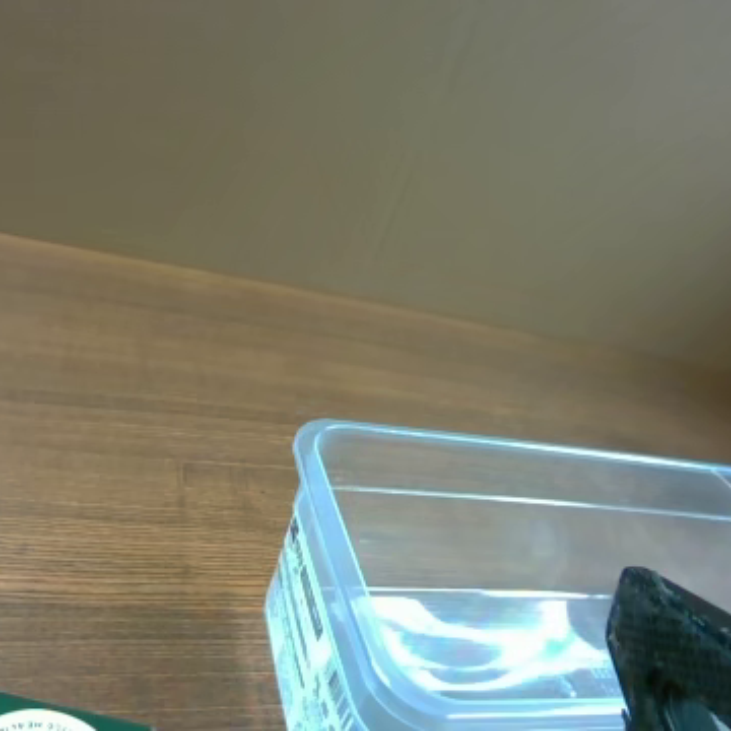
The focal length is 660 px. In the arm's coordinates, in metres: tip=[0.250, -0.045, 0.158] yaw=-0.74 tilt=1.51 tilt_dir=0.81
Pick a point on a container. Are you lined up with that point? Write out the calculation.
Container: at (463, 539)
Where the gripper would land if lowered vertically: below the picture
Offset right in the picture ≈ 0.132 m
Offset up in the picture ≈ 0.185 m
Picture right, in the arm's axes = (cos(yaw), sin(yaw)) = (cos(-0.74), sin(-0.74)) = (0.738, -0.674)
Picture up, in the arm's axes = (-sin(yaw), cos(yaw)) = (0.674, 0.738)
Move = offset right × picture right + offset up × picture up = 0.132 × (0.738, -0.674) + 0.185 × (0.674, 0.738) = (0.222, 0.048) m
New position = tip + move = (0.250, -0.045) + (0.222, 0.048) = (0.472, 0.003) m
Distance to move = √(0.222² + 0.048²) = 0.227 m
Lined up (within 0.02 m)? 0.227 ≥ 0.02, so no
